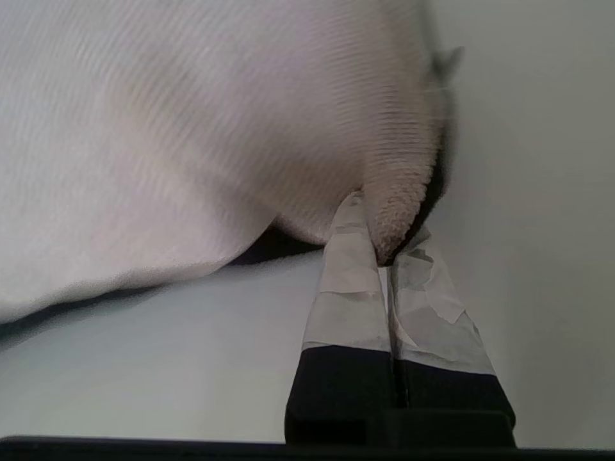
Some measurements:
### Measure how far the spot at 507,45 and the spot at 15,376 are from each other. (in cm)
roughly 26.9 centimeters

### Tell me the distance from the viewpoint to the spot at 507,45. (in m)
Maybe 0.157 meters.

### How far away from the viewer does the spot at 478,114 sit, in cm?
About 15.6 centimeters from the camera.

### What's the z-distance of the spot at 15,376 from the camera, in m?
Estimated at 0.209 meters.

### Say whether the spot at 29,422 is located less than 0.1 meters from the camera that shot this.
no

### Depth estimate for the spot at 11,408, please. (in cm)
Estimated at 20.4 centimeters.

